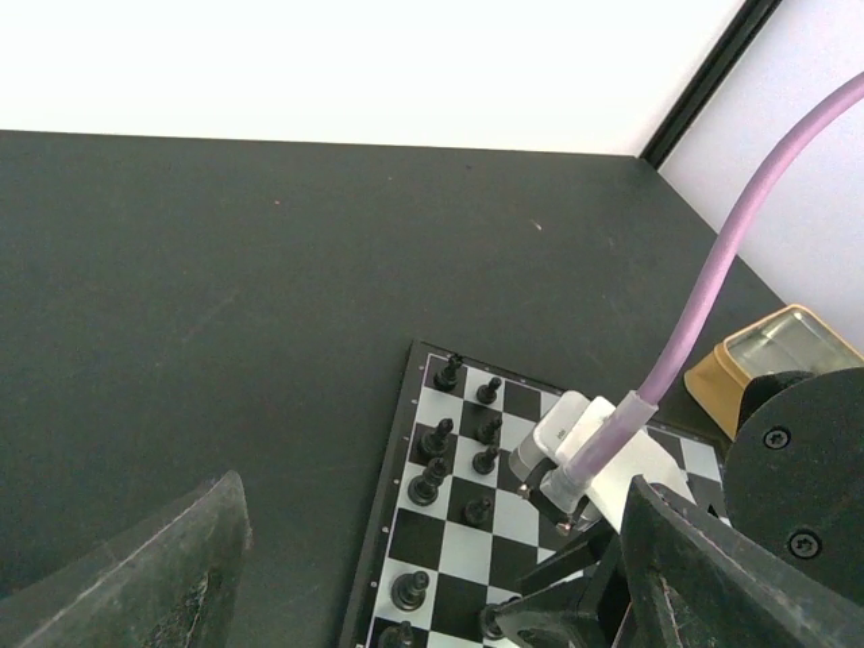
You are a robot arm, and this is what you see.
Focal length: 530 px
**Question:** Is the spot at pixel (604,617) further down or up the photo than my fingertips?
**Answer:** down

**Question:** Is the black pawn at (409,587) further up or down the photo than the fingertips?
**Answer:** down

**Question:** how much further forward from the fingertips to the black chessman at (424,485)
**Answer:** 18.2cm

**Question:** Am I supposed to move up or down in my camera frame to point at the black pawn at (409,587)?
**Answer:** down

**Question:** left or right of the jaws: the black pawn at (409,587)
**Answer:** left

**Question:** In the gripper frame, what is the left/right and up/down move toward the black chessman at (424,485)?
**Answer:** left 0.9cm, then down 15.9cm

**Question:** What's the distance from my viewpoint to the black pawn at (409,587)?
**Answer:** 28.2cm

